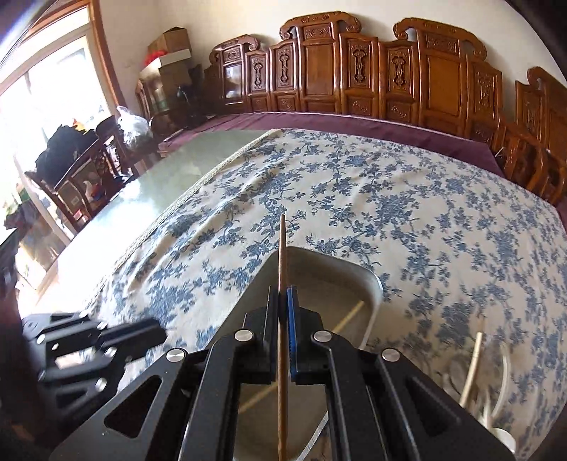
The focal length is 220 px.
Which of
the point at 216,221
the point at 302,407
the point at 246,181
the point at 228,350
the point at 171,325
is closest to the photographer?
the point at 228,350

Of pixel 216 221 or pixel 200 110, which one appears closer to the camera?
pixel 216 221

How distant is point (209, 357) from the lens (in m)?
0.066

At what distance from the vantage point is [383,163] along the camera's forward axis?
1.401 feet

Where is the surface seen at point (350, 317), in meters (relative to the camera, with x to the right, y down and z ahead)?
(0.075, 0.086, 0.221)

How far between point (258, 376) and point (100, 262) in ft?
1.673

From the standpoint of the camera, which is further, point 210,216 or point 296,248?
point 210,216

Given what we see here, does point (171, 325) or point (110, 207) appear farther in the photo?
point (110, 207)

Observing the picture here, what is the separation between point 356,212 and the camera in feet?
1.098

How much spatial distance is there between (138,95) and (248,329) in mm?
2191

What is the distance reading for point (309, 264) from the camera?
0.809 feet

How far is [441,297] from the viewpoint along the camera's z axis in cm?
21.1

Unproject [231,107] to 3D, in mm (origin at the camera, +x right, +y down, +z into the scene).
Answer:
(-402, -1045, 1469)

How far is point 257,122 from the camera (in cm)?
114.1

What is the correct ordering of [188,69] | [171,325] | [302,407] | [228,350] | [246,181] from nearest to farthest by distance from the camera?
[228,350] → [302,407] → [171,325] → [246,181] → [188,69]

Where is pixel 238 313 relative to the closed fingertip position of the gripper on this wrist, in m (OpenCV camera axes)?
(-0.044, 0.036, 0.075)

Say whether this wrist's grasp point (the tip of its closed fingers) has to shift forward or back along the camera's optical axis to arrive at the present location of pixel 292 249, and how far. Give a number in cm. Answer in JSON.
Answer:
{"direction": "forward", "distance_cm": 10.8}

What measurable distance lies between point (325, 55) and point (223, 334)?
4.562ft

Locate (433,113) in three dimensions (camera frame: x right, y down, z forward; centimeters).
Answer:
(77.1, -64.1, 77.4)

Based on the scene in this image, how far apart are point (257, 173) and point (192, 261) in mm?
249

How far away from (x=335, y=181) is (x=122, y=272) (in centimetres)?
44.7

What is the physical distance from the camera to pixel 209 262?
317 mm

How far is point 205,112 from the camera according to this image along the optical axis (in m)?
1.587

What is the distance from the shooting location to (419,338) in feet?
0.614

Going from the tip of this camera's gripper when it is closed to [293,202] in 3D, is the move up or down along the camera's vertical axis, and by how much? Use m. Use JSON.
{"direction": "up", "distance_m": 0.100}

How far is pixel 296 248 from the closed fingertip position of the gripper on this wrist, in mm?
110

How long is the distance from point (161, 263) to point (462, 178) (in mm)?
642
